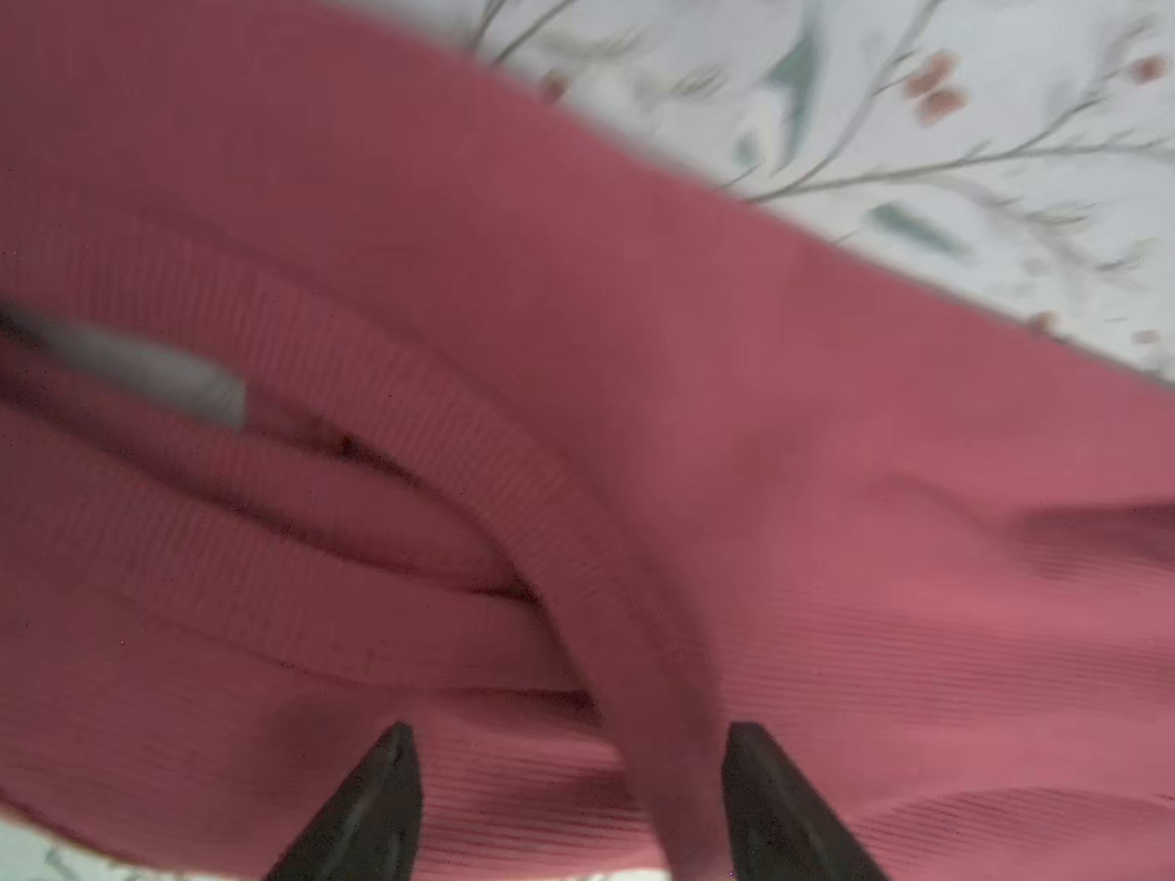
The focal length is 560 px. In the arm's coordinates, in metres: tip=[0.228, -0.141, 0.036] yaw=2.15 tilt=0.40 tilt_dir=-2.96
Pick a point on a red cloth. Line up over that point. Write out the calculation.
Red cloth: pixel (1054, 605)
Where the gripper would land: (564, 694)
Offset right in the picture: about 0.116 m
Offset up in the picture: about 0.010 m
Picture right, in the arm's axes = (cos(yaw), sin(yaw)) = (cos(2.15), sin(2.15)) = (-0.547, 0.837)
Picture up, in the arm's axes = (-sin(yaw), cos(yaw)) = (-0.837, -0.547)
Move = offset right * picture right + offset up * picture up = 0.116 * (-0.547, 0.837) + 0.010 * (-0.837, -0.547) = (-0.072, 0.092) m
Goal = tip + move = (0.228, -0.141) + (-0.072, 0.092) = (0.156, -0.049) m
Length of the move = sqrt((-0.072)^2 + 0.092^2) = 0.117 m
Already lined up (within 0.02 m)? 0.117 >= 0.02, so no
